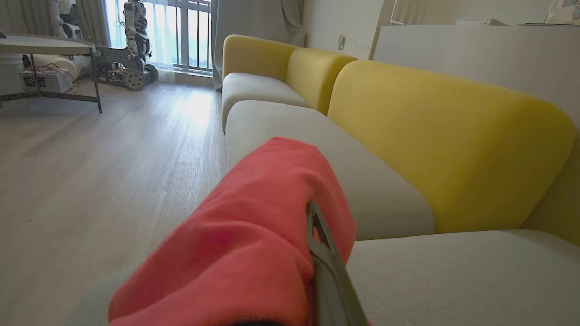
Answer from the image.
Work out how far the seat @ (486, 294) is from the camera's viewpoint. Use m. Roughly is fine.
0.4
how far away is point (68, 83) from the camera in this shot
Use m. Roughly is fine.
2.3
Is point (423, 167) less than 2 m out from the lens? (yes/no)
yes
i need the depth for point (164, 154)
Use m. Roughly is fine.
1.5
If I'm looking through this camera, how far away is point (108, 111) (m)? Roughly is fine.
2.0
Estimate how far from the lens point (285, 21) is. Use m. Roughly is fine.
3.1
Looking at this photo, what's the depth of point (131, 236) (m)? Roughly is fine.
0.9
